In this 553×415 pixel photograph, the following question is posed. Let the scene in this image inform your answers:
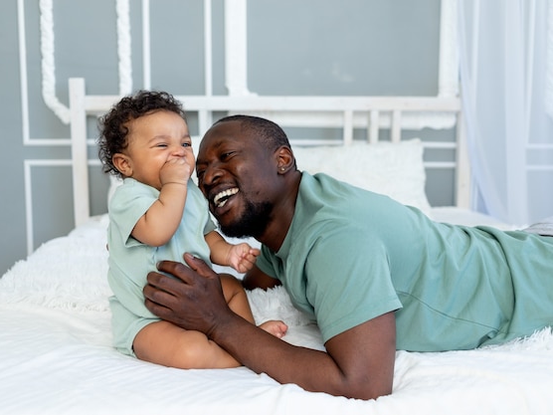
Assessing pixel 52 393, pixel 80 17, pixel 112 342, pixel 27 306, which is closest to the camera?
pixel 52 393

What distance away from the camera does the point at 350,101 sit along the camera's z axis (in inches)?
103

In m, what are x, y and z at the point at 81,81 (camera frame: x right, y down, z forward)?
(-0.84, -0.54, 2.55)

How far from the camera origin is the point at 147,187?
1190 mm

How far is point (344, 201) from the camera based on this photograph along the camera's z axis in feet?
3.49

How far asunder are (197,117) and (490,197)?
132cm

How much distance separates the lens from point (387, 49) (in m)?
2.71

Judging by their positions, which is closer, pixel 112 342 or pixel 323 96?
pixel 112 342

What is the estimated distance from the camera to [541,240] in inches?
48.4

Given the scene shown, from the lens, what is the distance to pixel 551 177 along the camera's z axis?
1.80m

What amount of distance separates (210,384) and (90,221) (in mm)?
1687

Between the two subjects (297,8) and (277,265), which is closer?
(277,265)

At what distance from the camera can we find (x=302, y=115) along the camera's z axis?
2.73m

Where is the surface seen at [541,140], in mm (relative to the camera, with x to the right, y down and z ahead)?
(831, -209, 1832)

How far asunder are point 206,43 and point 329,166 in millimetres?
874

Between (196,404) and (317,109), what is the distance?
1.93 m

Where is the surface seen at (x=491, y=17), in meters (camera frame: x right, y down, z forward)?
(0.78, -0.69, 2.13)

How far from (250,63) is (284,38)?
0.64 feet

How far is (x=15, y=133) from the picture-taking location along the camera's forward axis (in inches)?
109

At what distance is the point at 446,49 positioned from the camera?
8.78 feet

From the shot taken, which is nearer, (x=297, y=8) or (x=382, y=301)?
(x=382, y=301)

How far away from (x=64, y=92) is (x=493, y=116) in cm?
189

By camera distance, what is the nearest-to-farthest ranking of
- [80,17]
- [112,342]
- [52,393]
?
[52,393] → [112,342] → [80,17]
